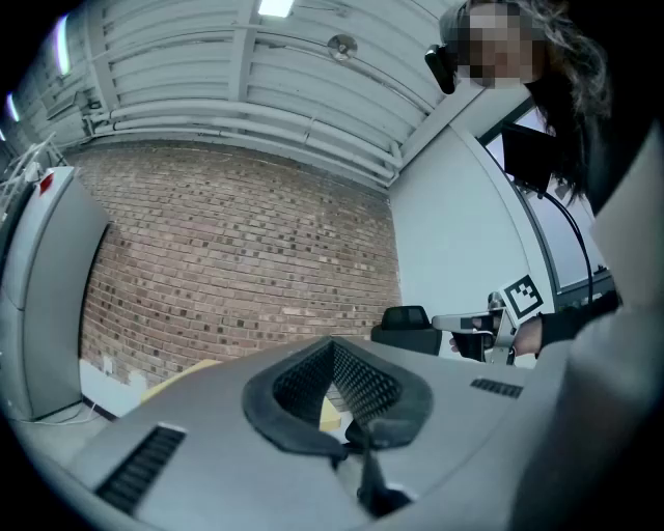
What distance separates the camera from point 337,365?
0.323 feet

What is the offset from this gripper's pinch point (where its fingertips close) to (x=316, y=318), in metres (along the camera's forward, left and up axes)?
(0.966, 0.103, -0.342)

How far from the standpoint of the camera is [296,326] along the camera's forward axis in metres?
1.006

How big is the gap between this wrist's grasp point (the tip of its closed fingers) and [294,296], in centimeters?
100.4

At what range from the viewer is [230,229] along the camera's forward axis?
1.017m

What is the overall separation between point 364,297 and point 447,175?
55.78 inches

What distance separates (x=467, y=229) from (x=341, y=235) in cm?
106.3

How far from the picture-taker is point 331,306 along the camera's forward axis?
1145 millimetres

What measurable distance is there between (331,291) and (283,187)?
1015mm

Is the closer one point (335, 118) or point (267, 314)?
point (267, 314)

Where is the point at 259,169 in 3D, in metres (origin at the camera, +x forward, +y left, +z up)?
(1.269, 0.659, 0.881)

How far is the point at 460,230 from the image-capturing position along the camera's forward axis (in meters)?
1.062

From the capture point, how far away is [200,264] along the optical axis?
870mm

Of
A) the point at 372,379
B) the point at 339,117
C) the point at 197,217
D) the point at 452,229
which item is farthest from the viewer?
the point at 339,117

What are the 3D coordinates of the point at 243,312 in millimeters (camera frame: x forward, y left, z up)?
(900, 554, -314)

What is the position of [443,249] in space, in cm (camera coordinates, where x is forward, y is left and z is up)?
(118.2, -97.8, 12.2)

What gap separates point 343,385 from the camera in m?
0.089

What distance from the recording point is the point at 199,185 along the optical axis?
999 millimetres

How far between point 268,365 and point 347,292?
1.184 m

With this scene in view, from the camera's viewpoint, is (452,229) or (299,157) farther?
(299,157)

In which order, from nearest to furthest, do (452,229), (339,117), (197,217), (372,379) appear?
(372,379), (197,217), (452,229), (339,117)

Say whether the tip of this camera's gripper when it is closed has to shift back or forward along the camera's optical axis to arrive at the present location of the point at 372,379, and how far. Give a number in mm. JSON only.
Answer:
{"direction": "back", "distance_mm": 42}

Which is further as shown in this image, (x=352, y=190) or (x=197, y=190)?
(x=352, y=190)

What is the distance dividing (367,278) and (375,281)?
0.082 meters

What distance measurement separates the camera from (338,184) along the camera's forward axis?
1595mm

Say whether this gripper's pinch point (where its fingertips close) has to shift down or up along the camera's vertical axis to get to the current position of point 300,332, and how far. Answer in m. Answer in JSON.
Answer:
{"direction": "down", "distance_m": 0.416}

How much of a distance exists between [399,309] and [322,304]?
0.621m
